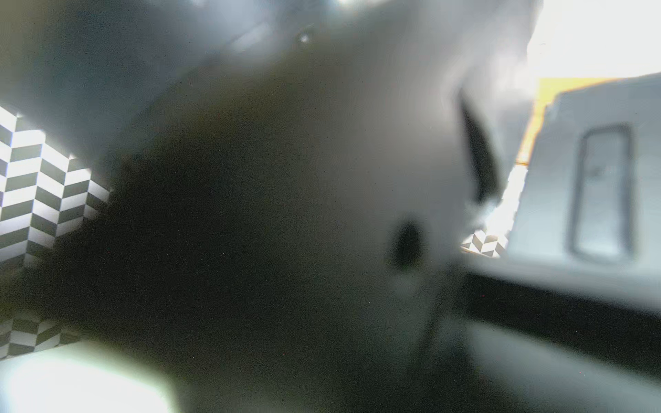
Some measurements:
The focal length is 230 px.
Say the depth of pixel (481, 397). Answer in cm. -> Estimated at 4.1 cm.
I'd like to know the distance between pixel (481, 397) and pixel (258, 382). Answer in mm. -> roughly 41 mm
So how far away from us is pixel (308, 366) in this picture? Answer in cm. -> Approximately 4.3 cm.
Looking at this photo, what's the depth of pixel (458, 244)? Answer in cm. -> Roughly 5.4 cm from the viewpoint.
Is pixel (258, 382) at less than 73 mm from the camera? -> yes
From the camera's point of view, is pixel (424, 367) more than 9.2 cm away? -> no
